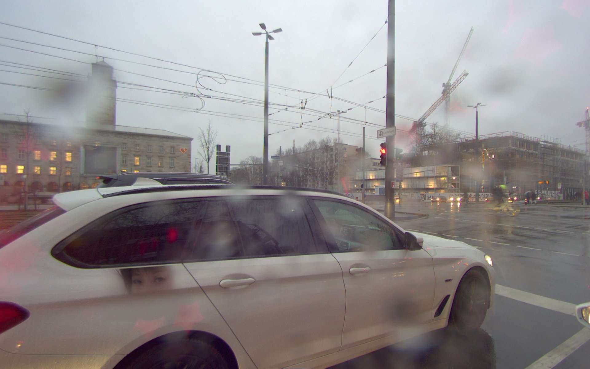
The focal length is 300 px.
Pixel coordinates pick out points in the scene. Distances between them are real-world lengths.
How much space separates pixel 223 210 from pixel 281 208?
44 centimetres

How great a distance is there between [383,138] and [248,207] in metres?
13.6

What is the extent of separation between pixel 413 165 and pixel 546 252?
3045 inches

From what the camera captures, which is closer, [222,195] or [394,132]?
[222,195]

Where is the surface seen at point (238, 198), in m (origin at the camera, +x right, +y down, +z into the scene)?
(-0.42, 0.08, 2.19)

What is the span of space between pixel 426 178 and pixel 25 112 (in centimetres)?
7655

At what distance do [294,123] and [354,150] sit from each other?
9017 millimetres

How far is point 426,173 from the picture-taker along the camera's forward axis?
7639cm

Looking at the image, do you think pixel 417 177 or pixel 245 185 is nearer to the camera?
pixel 245 185

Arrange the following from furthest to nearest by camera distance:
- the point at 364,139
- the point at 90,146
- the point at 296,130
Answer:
the point at 90,146 > the point at 296,130 > the point at 364,139

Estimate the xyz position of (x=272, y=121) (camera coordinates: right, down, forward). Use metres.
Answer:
(-1.93, -4.77, 23.19)

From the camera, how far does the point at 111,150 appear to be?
155 ft

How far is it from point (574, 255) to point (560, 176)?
77.5 meters

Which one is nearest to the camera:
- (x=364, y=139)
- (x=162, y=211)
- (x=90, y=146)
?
(x=162, y=211)

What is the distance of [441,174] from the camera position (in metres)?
74.5

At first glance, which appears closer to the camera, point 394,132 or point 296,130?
point 394,132

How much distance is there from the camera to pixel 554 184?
2370 inches

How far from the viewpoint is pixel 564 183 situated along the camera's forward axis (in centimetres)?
6109

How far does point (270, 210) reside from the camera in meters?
2.29

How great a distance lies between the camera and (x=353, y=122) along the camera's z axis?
1495cm

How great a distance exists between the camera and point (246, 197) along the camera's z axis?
227 cm

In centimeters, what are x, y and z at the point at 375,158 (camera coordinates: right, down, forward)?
(387, -133, 1501)

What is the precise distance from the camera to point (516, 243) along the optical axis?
812 centimetres
